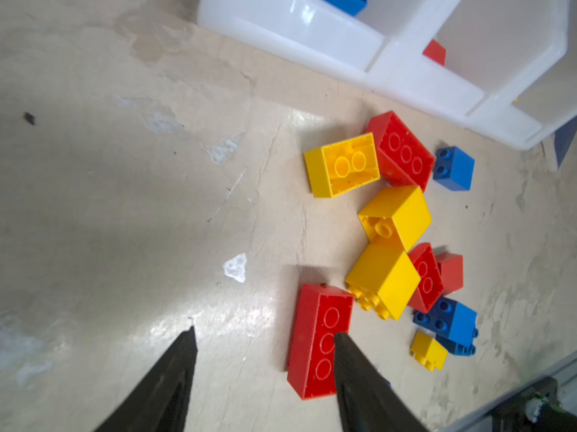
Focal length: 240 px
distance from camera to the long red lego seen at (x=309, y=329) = 6.4 inches
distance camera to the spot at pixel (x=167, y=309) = 5.2 inches
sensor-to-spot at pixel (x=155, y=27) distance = 4.8 inches
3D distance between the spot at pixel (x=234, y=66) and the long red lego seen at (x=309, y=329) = 6.4 inches
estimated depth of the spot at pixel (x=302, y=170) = 6.9 inches
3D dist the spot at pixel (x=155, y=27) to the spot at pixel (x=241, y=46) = 1.9 inches
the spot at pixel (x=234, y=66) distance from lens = 5.7 inches
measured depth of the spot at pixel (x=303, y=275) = 7.1 inches
